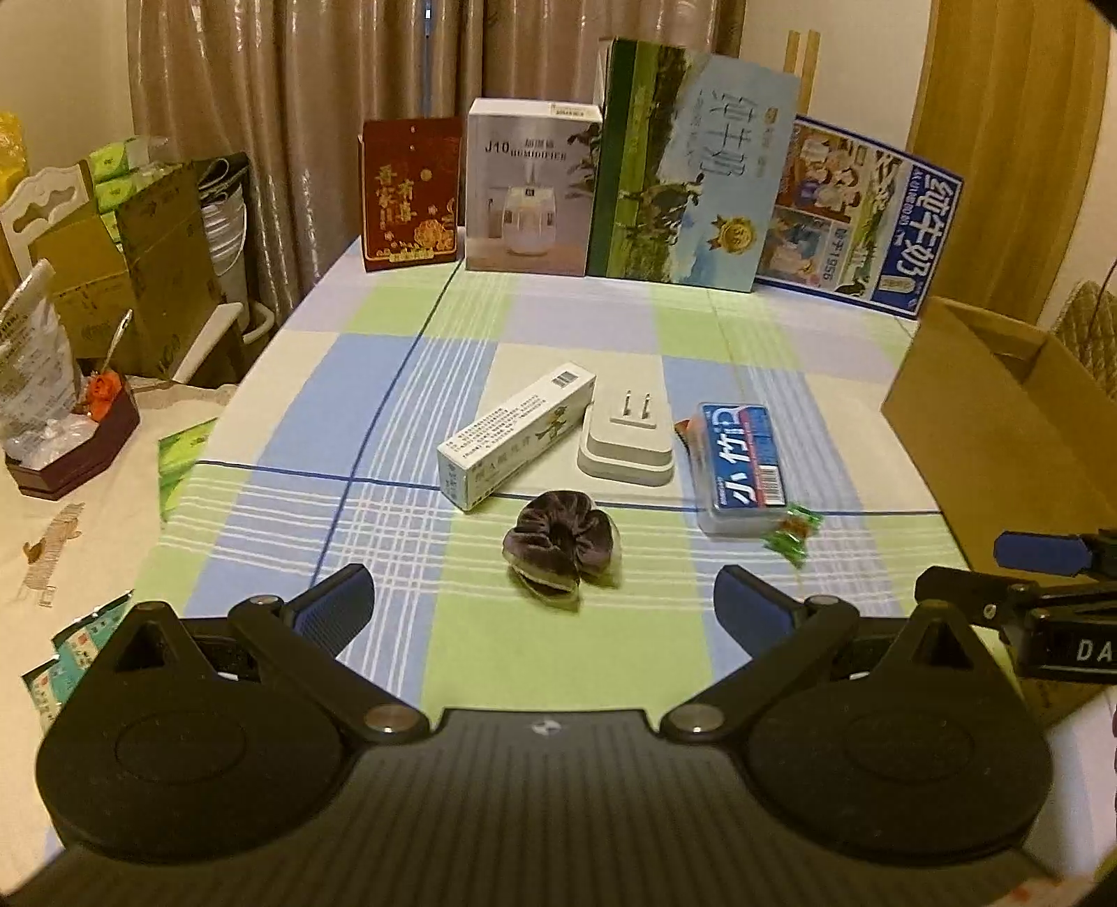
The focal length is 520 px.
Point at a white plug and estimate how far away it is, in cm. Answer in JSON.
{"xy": [626, 430], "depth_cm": 33.2}
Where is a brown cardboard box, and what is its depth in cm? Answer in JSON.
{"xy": [165, 278], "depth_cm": 83.8}
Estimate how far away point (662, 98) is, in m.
0.413
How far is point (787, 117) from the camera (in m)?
0.417
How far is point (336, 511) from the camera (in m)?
0.301
